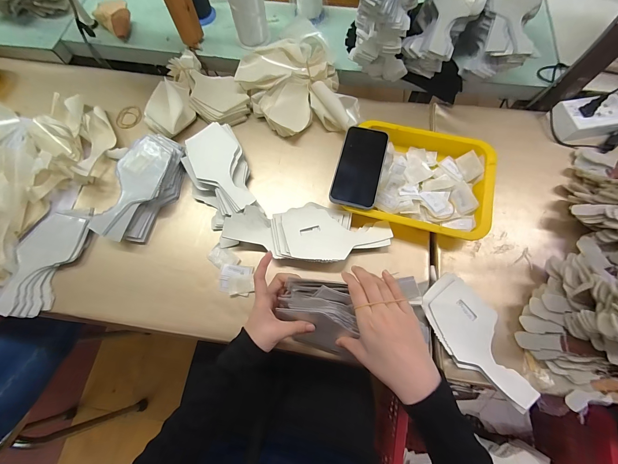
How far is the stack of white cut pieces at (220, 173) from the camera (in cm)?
51.2
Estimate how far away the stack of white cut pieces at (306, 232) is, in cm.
47.9
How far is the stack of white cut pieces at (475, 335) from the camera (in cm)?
41.2
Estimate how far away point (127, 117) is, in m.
0.579
